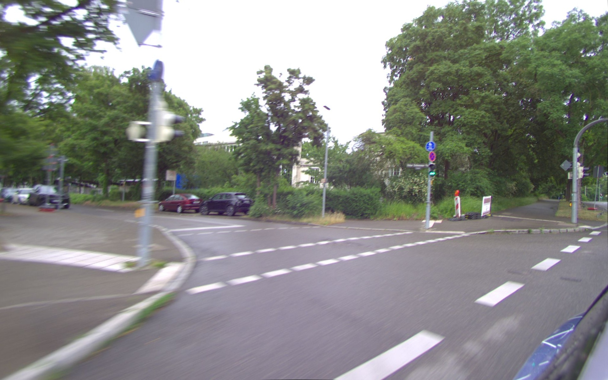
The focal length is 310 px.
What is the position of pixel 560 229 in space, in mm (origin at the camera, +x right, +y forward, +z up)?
(10515, 12716, -1677)

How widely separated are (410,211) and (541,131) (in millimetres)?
14002

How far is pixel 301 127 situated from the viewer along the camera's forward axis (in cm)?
1845

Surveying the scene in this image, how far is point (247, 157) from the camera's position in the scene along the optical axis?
18.8m

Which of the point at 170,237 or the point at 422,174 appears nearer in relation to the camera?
the point at 170,237

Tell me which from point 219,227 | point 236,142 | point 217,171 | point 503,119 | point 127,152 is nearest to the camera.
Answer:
point 219,227

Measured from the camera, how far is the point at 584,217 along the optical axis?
18.2m

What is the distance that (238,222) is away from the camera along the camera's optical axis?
15129 millimetres

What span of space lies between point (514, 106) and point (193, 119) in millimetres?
48252

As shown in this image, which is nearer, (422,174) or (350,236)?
(350,236)

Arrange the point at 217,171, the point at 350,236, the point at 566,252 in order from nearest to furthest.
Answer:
the point at 566,252 < the point at 350,236 < the point at 217,171

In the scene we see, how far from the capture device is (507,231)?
12378mm

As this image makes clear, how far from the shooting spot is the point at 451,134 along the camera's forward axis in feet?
69.3

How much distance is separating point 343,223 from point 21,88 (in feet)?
42.0

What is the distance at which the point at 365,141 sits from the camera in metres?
20.5

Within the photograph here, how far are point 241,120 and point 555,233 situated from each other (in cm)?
1579

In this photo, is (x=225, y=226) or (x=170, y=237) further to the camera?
(x=225, y=226)

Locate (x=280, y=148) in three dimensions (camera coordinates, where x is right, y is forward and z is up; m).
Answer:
(-1.08, 17.77, 2.09)

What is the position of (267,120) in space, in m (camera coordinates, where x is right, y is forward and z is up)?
(-1.83, 17.93, 3.62)

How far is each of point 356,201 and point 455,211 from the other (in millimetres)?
5204

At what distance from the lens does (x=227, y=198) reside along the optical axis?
67.6 feet

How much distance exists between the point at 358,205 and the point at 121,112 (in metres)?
20.4

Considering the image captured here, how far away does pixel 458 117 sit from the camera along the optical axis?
21218mm
